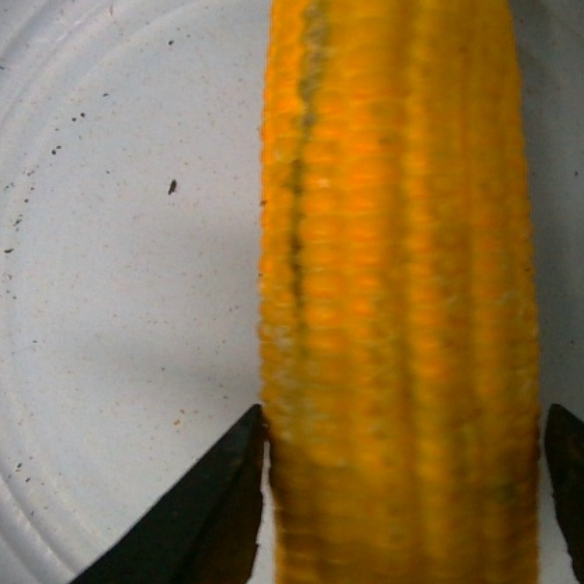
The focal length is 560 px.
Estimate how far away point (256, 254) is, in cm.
12.7
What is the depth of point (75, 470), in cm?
13.9
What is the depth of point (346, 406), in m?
0.08
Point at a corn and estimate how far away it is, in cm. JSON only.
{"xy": [399, 346], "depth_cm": 7.7}
